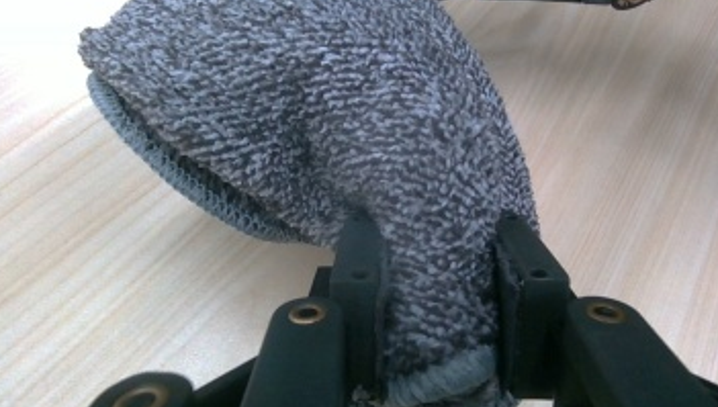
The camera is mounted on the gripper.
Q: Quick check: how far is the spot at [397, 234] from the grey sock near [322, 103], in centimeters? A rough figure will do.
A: 3 cm
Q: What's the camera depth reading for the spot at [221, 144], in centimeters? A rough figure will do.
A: 10 cm
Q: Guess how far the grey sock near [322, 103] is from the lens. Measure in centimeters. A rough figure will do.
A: 10 cm
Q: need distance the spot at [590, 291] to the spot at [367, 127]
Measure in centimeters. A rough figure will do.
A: 14 cm
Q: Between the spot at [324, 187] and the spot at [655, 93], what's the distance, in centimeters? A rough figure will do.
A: 24 cm
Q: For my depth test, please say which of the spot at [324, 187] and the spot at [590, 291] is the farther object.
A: the spot at [590, 291]
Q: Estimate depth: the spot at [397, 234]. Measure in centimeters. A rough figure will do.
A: 9 cm
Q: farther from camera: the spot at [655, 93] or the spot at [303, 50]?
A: the spot at [655, 93]
